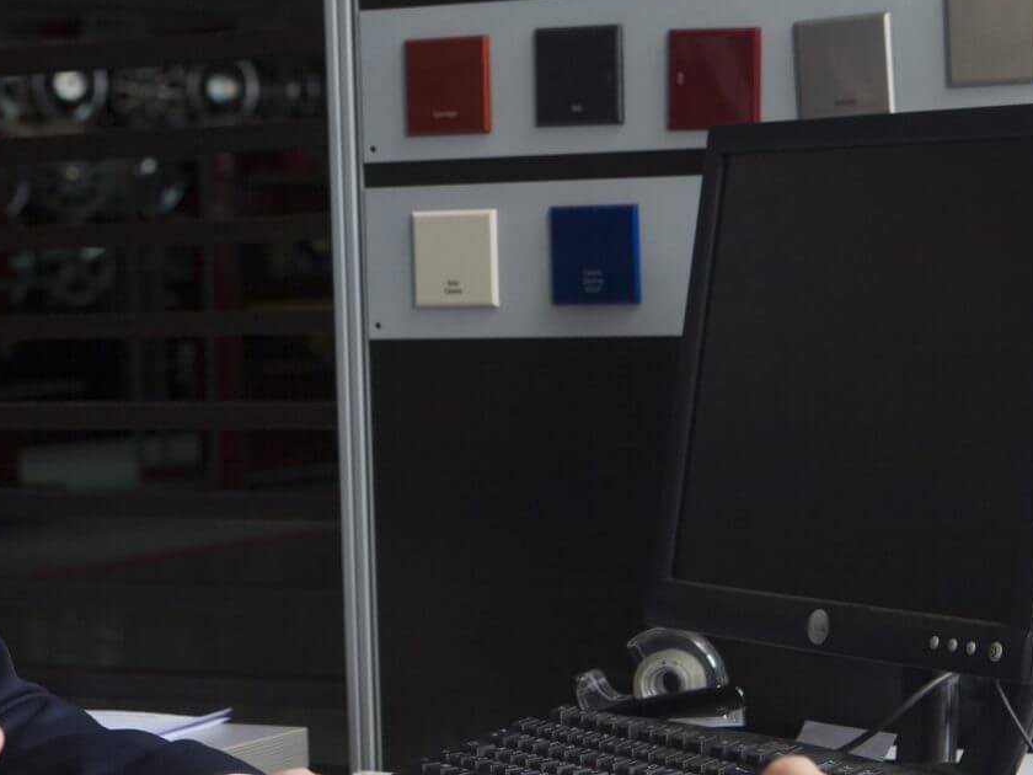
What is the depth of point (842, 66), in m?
2.25
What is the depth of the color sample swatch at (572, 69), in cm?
238.3
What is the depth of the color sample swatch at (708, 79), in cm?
230.7
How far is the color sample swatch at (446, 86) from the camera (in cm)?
245.7
